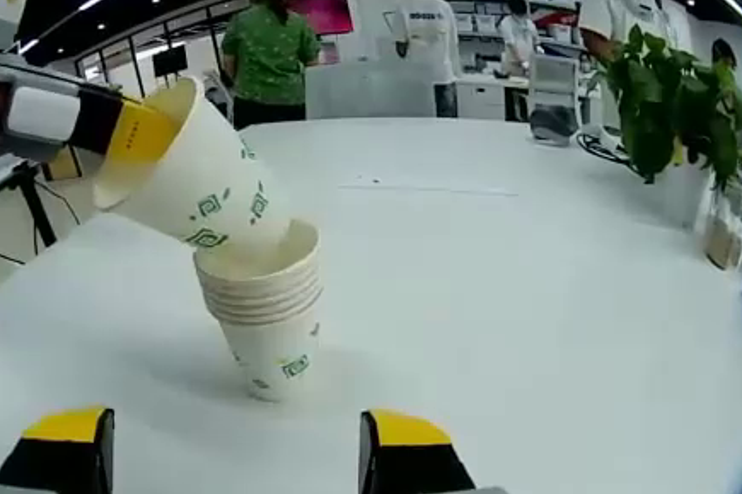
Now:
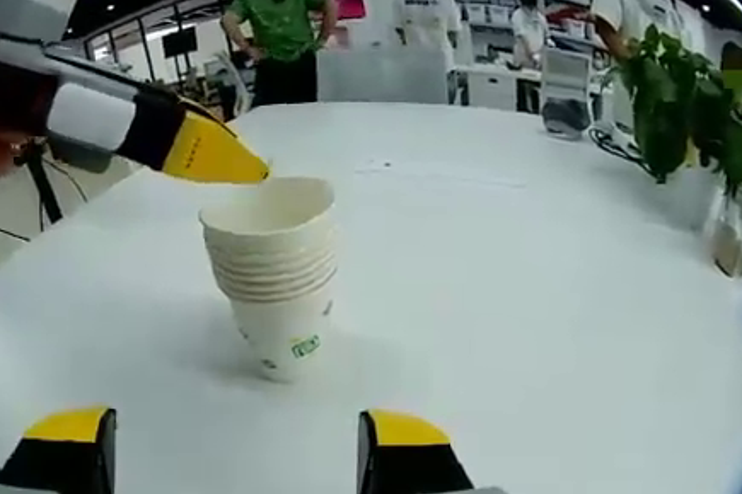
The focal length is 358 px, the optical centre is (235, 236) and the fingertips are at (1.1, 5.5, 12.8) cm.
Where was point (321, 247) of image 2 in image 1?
[306, 268]
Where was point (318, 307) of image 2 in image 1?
[305, 328]
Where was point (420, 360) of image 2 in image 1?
[409, 373]
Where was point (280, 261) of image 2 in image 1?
[267, 284]
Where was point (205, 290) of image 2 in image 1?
[196, 314]
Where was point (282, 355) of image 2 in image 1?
[273, 375]
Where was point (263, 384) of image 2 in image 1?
[255, 403]
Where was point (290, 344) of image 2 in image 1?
[280, 365]
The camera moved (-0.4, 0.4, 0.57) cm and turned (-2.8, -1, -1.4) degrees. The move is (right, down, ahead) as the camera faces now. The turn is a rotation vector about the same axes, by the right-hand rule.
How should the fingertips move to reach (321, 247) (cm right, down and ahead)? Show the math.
Match in image 1: (306, 268)
Lens distortion: small
Without the rotation = (306, 268) rotated by (2.8, 1, 1.4) degrees = (312, 252)
Shift in x = 312 - 321 = -9 px, too small to triangulate
Estimated depth ≈ 18.2 cm
Right of the camera = (x - centre x) × depth / focal length = (321 - 235) × 18.2 / 358 = 4.4 cm
Down from the camera = (y - centre y) × depth / focal length = (247 - 236) × 18.2 / 358 = 0.6 cm
From the fingertips = (right, down, depth) - fingertips = (4.4, 0.6, 18.2) - (1.1, 5.5, 12.8) = (3.3, -4.9, 5.4) cm
If I closed now, would that point be between the fingertips? no
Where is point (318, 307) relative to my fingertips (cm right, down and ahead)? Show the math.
Match in image 1: (305, 328)
Lens distortion: small
Without the rotation = (305, 328) rotated by (2.8, 1, 1.4) degrees = (309, 312)
Shift in x = 309 - 318 = -9 px, too small to triangulate
Estimated depth ≈ 20.1 cm
Right of the camera ≈ 4.8 cm
Down from the camera ≈ 4.1 cm
From the fingertips = (right, down, depth) - fingertips = (4.8, 4.1, 20.1) - (1.1, 5.5, 12.8) = (3.7, -1.4, 7.3) cm
If I closed now, would that point be between the fingertips? no
